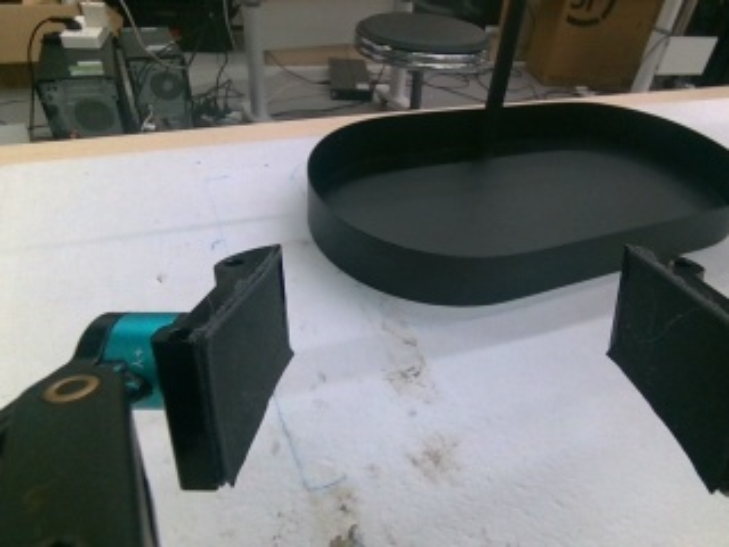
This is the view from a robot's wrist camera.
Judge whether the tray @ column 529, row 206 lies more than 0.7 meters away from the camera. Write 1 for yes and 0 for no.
0
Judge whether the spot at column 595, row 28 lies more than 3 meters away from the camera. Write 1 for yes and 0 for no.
0
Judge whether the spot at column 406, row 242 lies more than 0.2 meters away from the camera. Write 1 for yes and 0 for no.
1
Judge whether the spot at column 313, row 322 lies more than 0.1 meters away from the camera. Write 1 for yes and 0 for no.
1
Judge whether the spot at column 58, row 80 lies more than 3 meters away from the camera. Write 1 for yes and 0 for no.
0
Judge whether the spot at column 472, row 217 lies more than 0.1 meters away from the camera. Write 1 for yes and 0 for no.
1
